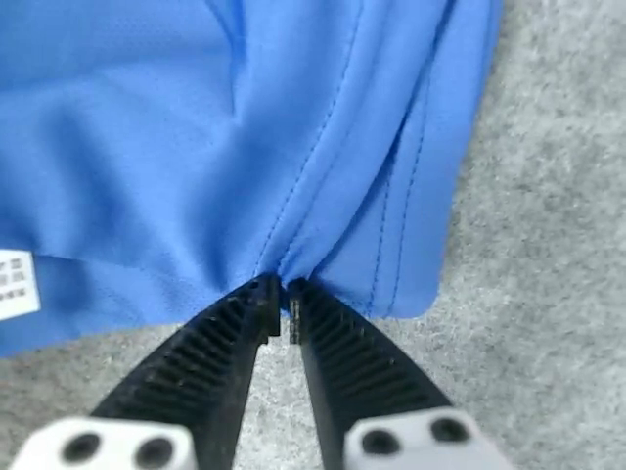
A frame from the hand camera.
Query: Does the gap between the lens and point (93, 88) exceed 27 cm?
Result: Nope.
Query: Q: distance between point (152, 333) and point (169, 423)?
Result: Around 8.5 cm.
Query: Compute the depth of point (529, 339) in camera coordinates.
Result: Around 14.9 cm.
Query: Give me the range from the camera to point (152, 333).
Result: Around 15.7 cm.
